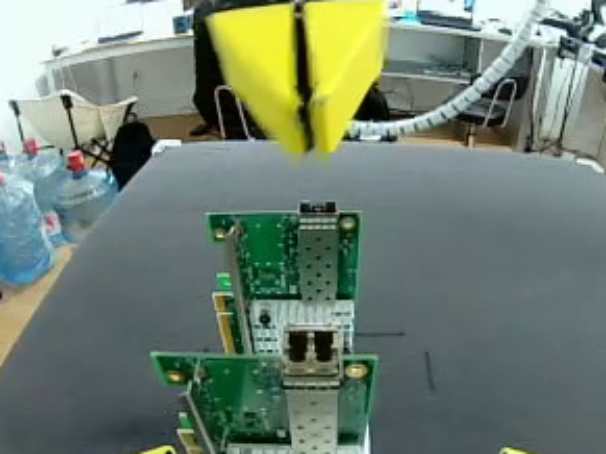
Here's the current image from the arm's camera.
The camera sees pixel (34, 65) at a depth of 2.134 metres.
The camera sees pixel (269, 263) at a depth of 0.192 metres.
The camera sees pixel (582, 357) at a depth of 0.287 metres.
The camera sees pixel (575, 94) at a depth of 1.951 metres.
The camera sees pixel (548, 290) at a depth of 0.354 metres.
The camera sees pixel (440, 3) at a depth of 2.284 metres.
